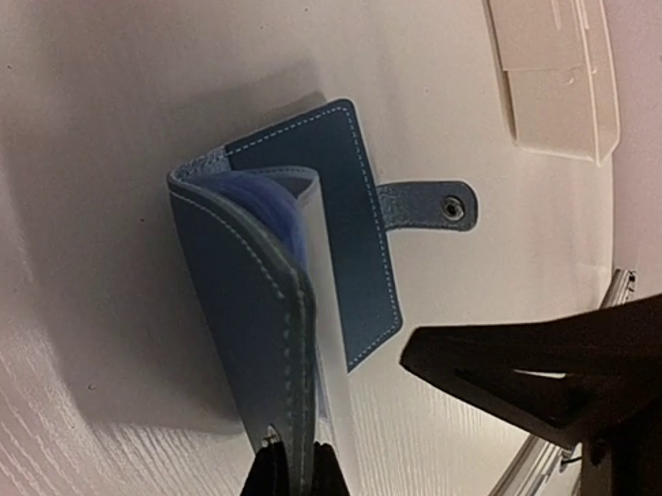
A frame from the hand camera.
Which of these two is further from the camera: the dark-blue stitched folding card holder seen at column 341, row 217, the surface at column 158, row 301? the dark-blue stitched folding card holder seen at column 341, row 217
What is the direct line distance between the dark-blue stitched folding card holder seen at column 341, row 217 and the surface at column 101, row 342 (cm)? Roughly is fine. 9 centimeters
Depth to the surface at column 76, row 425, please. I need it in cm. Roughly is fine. 12 centimeters
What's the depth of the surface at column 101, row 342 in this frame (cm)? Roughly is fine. 12 centimeters
